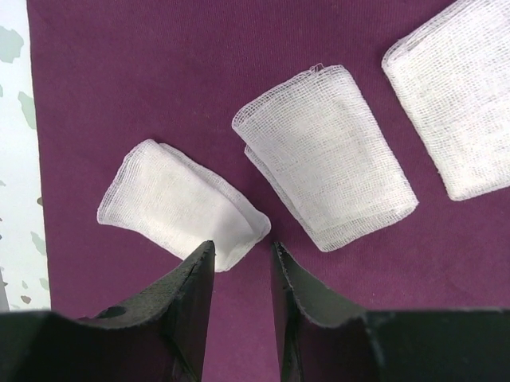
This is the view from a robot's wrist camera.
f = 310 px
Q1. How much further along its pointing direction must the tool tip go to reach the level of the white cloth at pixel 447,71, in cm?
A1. Approximately 1.6 cm.

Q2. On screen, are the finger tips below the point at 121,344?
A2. No.

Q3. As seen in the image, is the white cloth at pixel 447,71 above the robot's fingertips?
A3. Yes.

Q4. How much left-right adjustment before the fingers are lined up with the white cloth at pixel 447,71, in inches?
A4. Right: 2.7 in.

